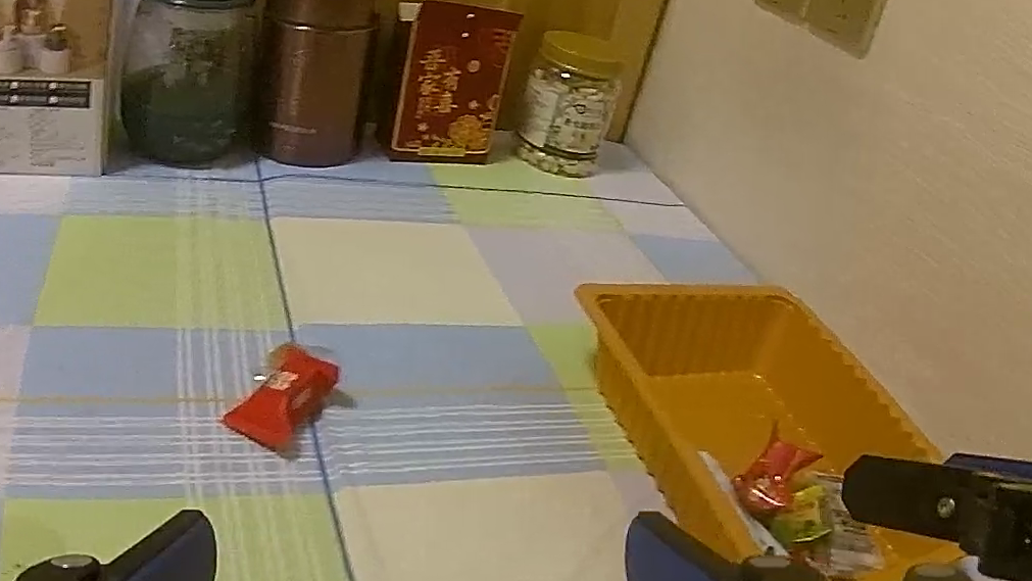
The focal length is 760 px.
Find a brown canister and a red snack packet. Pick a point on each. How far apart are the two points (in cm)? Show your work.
Brown canister: pixel (317, 59), depth ≈ 65.9 cm
Red snack packet: pixel (282, 398), depth ≈ 43.0 cm
Gap across the image ≈ 28.8 cm
Depth gap = 65.9 − 43.0 = 22.9 cm
Distance = √(gap across the image² + depth gap²) = √(28.8² + 22.9²) = 36.8 cm
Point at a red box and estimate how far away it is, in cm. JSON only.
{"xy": [455, 82], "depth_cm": 71.5}
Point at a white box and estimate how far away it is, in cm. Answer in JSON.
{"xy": [40, 59], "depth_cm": 54.7}
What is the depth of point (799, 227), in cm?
66.0
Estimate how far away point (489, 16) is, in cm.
67.7
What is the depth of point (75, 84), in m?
0.570
